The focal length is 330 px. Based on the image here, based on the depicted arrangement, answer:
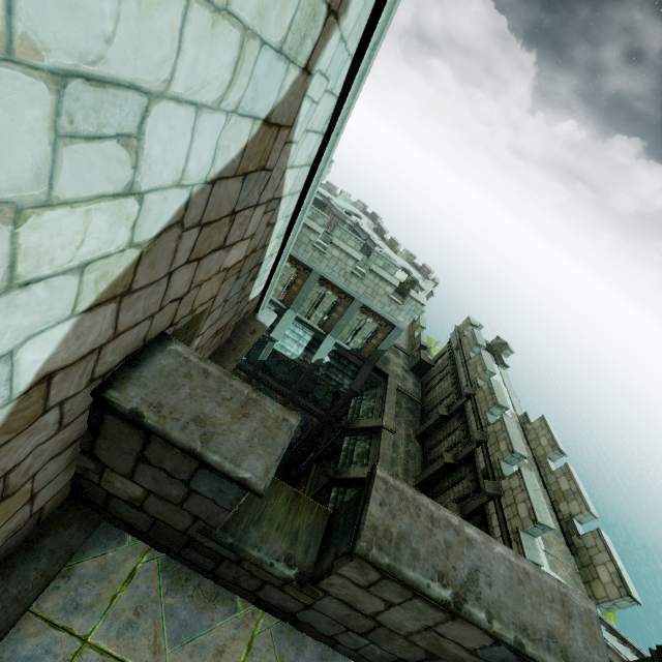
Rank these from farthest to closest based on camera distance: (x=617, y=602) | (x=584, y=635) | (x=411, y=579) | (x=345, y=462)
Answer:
(x=345, y=462) → (x=617, y=602) → (x=584, y=635) → (x=411, y=579)

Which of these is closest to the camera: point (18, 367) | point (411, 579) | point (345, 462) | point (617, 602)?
point (18, 367)

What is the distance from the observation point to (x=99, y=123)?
3.41 ft

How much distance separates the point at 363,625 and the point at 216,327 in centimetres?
337

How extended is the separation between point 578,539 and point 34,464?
57.0 ft

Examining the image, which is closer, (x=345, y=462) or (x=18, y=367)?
(x=18, y=367)

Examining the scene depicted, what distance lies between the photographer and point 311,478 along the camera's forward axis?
20.6m

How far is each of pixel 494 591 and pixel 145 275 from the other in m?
3.35

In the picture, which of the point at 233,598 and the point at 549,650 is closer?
the point at 549,650

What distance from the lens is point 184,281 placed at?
2389mm

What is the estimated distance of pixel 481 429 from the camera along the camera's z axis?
1600 centimetres

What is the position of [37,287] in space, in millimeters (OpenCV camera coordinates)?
(-1067, -160, 1204)

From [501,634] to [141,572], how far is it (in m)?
2.90

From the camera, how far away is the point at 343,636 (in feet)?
9.82

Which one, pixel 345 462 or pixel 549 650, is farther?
pixel 345 462

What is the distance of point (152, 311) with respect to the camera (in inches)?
86.7

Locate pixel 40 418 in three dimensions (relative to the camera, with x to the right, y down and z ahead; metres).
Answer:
(-1.54, 0.46, 1.76)

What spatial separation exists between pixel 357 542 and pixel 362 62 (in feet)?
12.4

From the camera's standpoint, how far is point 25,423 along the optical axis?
5.38 ft

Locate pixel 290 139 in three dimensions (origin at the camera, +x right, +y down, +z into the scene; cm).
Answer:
(-32, -150, 259)

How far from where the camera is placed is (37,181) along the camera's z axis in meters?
0.97

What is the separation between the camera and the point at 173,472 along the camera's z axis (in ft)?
7.78

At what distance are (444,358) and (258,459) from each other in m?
24.6
